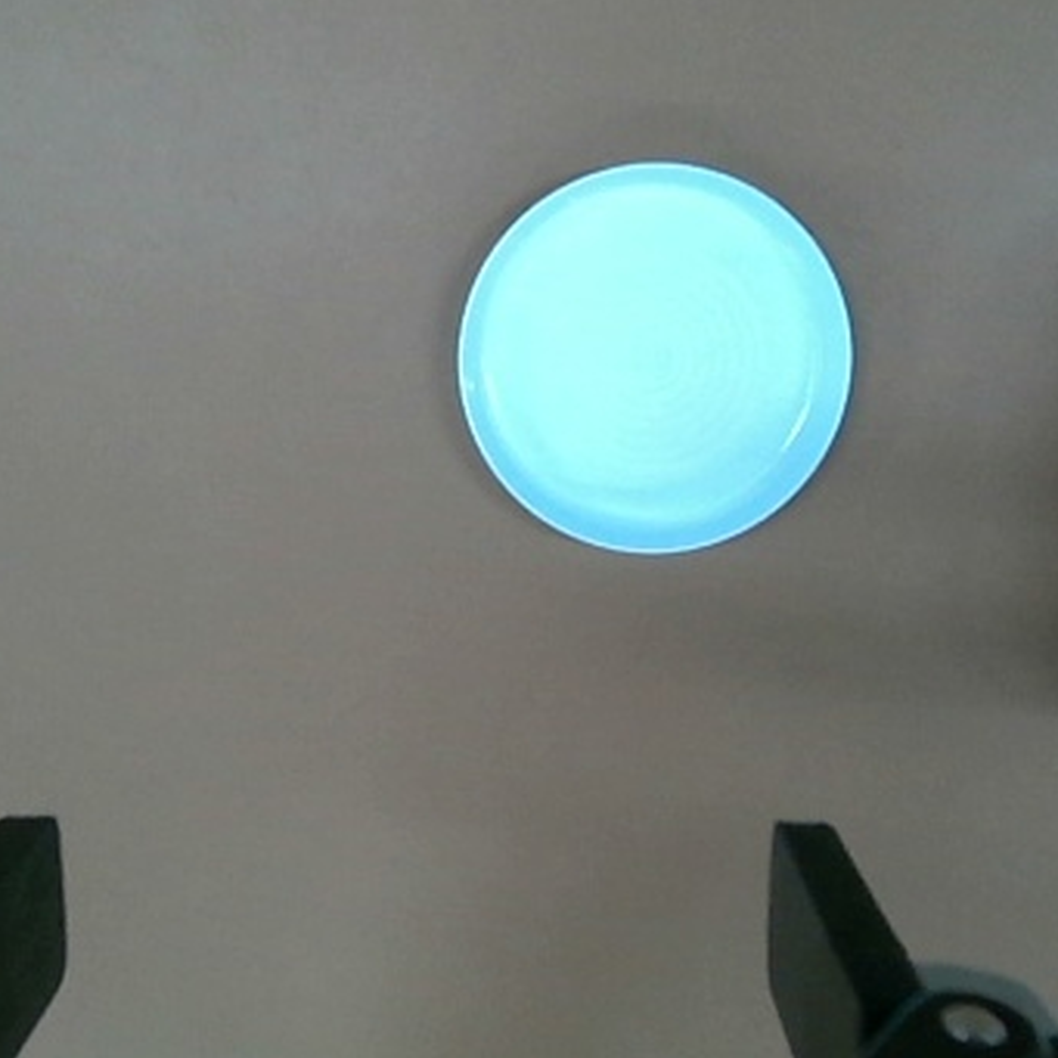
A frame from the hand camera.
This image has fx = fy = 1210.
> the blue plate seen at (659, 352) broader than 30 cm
no
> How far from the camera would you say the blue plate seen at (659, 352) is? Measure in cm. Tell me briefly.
I'd say 58.3 cm.
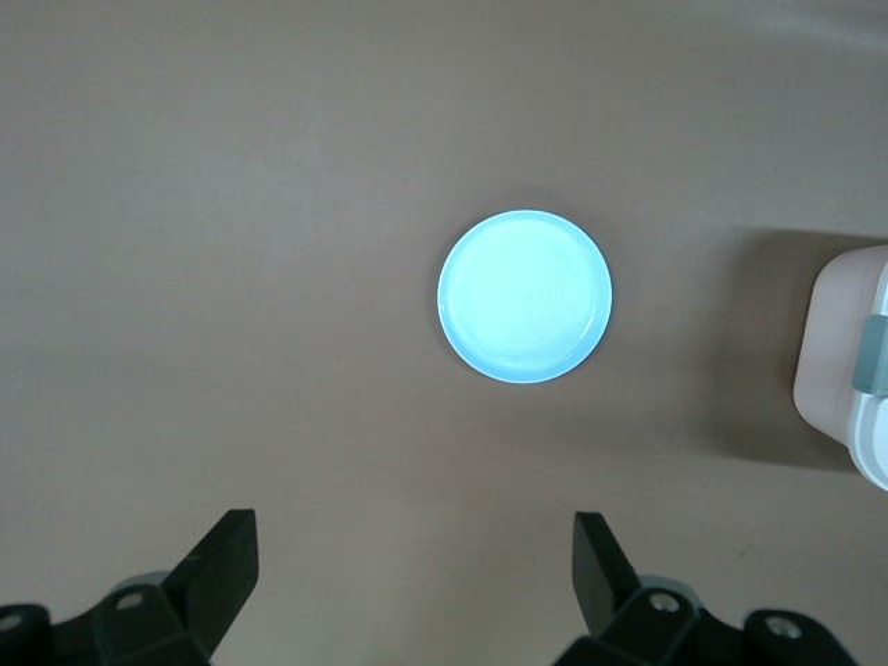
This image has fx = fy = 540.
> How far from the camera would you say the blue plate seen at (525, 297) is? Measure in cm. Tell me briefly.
I'd say 58.9 cm.
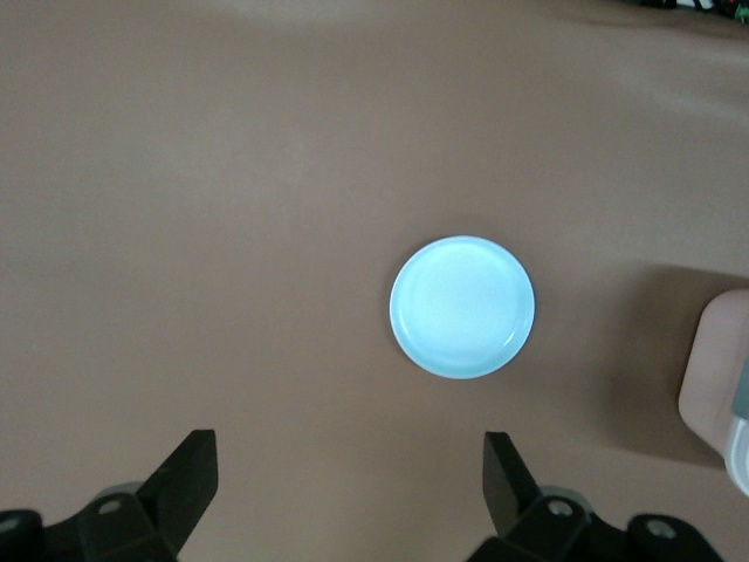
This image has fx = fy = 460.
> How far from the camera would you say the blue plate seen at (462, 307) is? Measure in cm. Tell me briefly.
I'd say 60.0 cm.
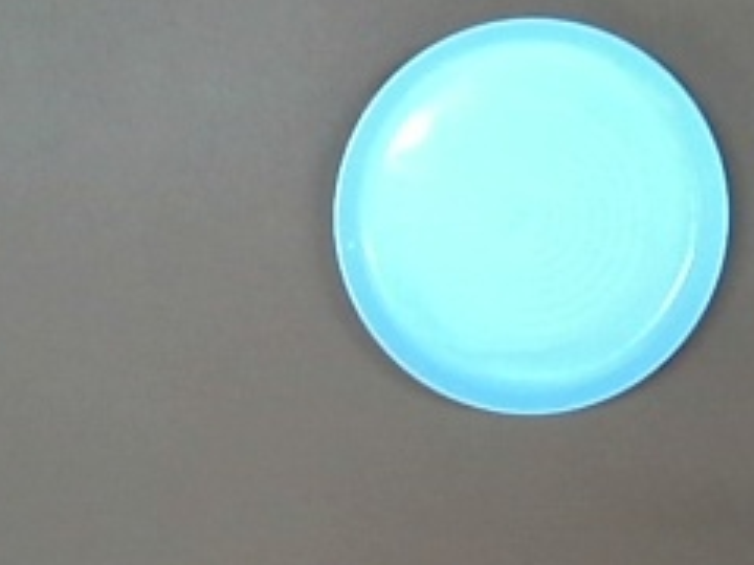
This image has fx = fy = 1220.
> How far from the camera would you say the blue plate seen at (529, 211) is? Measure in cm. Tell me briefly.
I'd say 58.5 cm.
